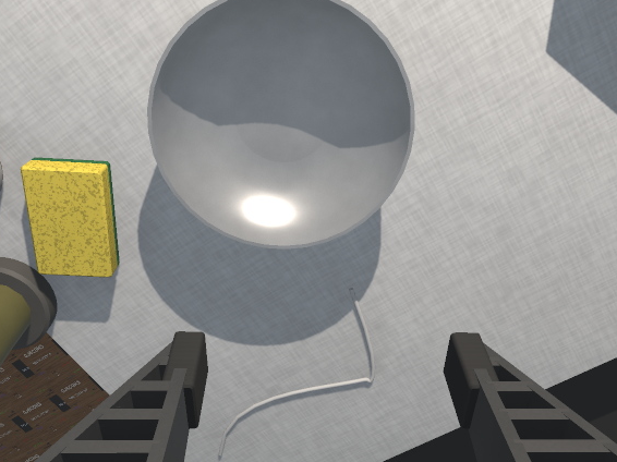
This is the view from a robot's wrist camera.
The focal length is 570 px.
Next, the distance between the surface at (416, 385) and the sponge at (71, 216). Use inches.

14.4 in

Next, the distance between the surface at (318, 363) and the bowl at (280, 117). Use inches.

9.8 in

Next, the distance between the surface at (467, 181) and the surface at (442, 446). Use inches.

17.1 in

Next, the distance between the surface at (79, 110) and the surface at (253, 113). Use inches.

5.5 in

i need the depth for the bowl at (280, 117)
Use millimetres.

454 mm

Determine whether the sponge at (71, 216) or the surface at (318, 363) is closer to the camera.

the sponge at (71, 216)

